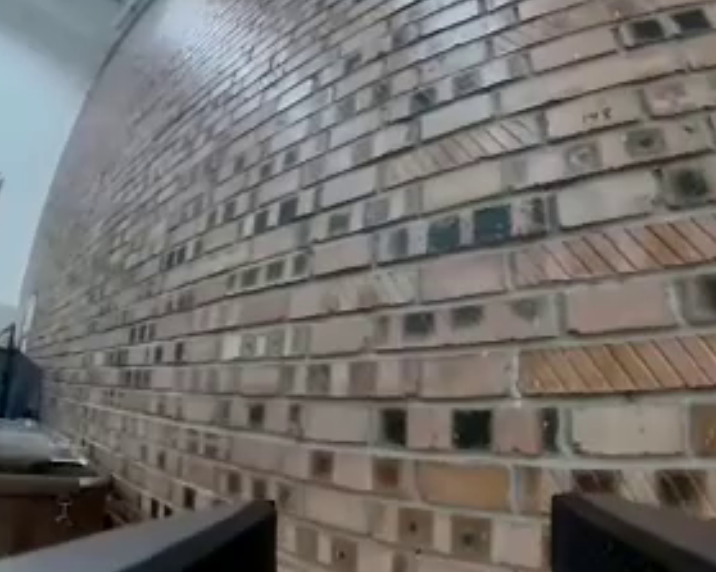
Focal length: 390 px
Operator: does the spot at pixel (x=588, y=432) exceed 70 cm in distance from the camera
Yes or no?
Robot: no
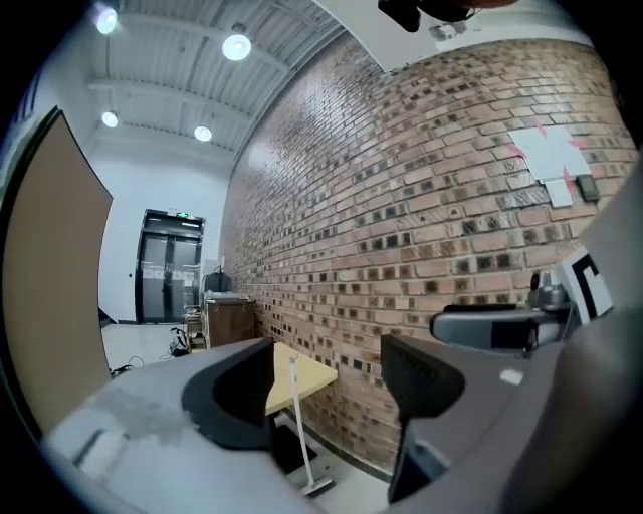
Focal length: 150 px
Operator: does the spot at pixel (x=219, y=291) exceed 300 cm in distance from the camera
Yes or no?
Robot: no
